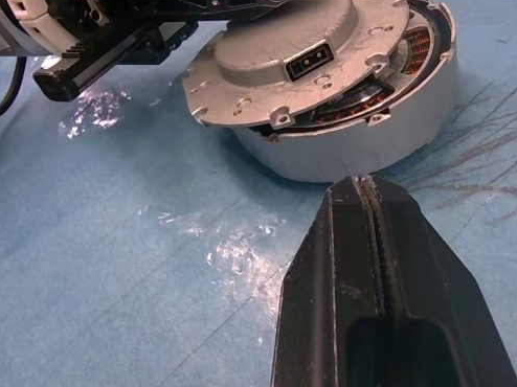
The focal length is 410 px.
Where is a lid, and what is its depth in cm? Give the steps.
Pixel: (297, 60)
Edge pixels: (190, 108), (407, 5)
Size in pixels = sqrt((407 - 190)^2 + (108 - 5)^2) = 240 px
Physical size: about 8.8 cm
Depth = focal length * physical size / size in pixels = 410 * 8.8 / 240 = 15.0 cm
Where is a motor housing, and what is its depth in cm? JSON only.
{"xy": [371, 139], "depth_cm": 13.2}
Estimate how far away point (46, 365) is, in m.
0.15
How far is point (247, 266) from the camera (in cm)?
14.9
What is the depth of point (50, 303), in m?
0.16
